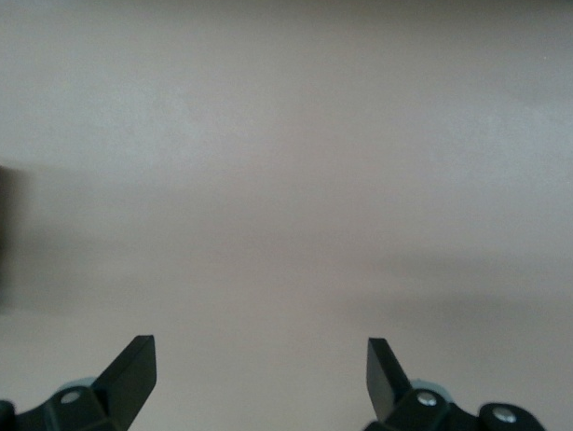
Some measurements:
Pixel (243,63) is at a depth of 56 centimetres.
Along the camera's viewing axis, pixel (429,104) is 55 centimetres out.
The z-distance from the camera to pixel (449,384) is 59 centimetres.
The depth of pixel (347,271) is 58 centimetres.
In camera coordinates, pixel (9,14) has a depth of 56 centimetres.
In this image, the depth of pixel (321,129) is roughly 56 centimetres.
